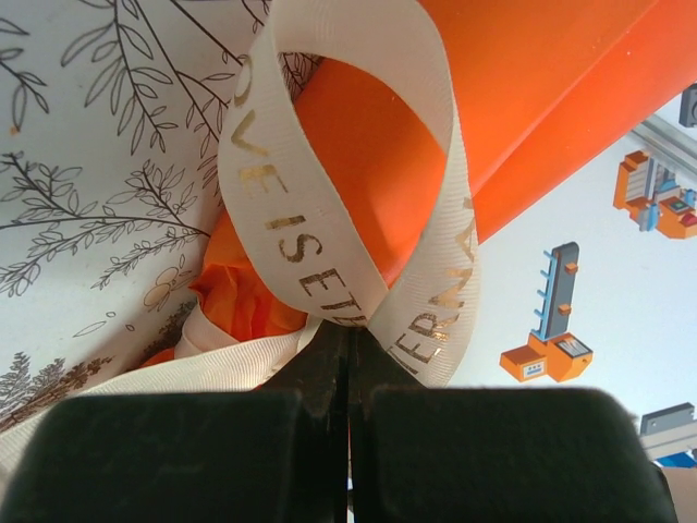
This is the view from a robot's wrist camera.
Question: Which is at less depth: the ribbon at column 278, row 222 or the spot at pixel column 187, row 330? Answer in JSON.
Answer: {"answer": "ribbon at column 278, row 222"}

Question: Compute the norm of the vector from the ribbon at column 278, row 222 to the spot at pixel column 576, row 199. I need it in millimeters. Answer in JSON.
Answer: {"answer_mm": 751}

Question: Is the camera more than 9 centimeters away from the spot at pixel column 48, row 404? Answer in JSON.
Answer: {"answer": true}

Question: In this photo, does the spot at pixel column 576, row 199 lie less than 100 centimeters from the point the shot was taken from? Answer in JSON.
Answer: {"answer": true}

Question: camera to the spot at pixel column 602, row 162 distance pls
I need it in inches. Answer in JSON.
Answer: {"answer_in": 28.3}

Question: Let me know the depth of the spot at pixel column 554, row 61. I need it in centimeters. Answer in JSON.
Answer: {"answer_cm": 10.0}

